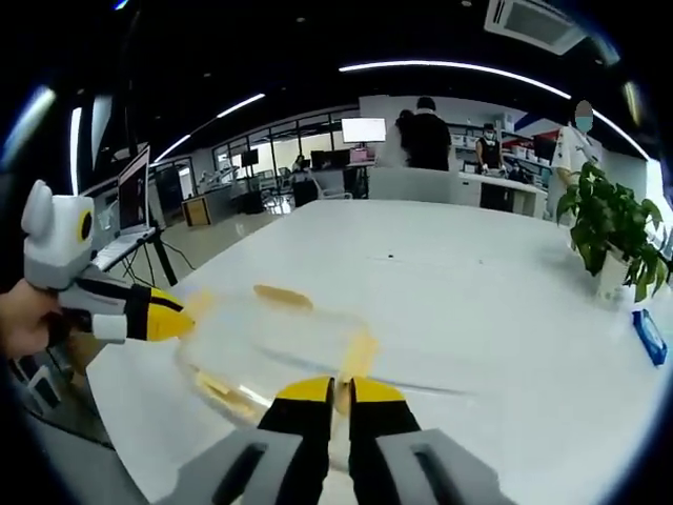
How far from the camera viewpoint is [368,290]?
14.79 inches

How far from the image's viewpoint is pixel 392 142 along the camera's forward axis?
2067 mm

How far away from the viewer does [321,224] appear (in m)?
0.749

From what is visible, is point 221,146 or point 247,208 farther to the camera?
point 221,146

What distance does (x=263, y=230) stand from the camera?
762mm

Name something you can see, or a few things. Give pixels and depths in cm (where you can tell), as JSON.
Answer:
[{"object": "latch", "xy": [358, 356]}, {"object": "container", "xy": [278, 342], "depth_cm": 23.5}]

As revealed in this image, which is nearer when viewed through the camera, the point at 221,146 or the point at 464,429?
the point at 464,429

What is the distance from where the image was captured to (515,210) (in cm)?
232.1

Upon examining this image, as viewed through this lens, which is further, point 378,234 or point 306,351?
point 378,234

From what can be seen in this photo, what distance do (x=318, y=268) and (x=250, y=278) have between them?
0.150 meters

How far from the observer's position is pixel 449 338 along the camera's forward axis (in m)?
0.260

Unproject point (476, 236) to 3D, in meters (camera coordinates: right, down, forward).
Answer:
(0.412, -0.101, 0.557)

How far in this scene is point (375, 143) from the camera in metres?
2.706

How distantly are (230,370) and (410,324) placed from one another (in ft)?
0.782

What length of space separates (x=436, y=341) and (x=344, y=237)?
41.8cm

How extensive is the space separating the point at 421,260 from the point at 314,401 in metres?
0.427

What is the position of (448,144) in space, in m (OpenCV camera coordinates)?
(1.110, -1.255, 1.754)

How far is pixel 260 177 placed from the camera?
15.595 ft
